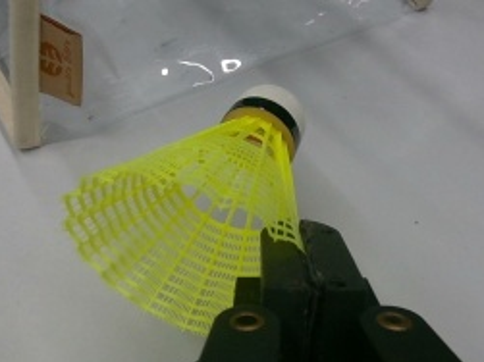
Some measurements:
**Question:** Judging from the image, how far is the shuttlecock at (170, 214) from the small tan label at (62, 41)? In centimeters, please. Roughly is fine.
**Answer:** Estimated: 10 centimeters.

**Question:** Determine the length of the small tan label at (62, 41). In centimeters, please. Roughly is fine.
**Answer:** I'd say 3 centimeters.

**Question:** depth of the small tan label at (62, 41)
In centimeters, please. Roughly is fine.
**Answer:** Approximately 16 centimeters.

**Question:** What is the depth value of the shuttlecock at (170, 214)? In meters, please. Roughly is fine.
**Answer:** Maybe 0.11 meters.

